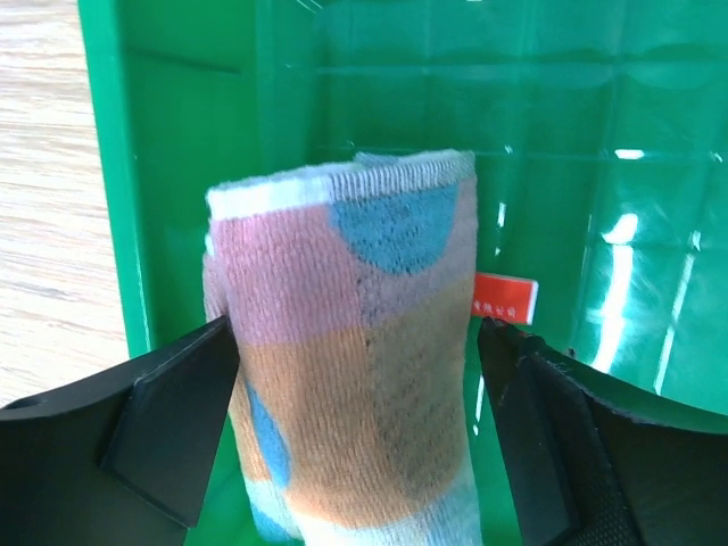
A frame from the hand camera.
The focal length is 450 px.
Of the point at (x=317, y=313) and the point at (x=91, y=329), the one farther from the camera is the point at (x=91, y=329).
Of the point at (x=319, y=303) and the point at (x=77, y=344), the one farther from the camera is the point at (x=77, y=344).
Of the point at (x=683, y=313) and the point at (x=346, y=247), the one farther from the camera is the point at (x=683, y=313).
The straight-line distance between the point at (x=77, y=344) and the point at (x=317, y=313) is 18.4cm.
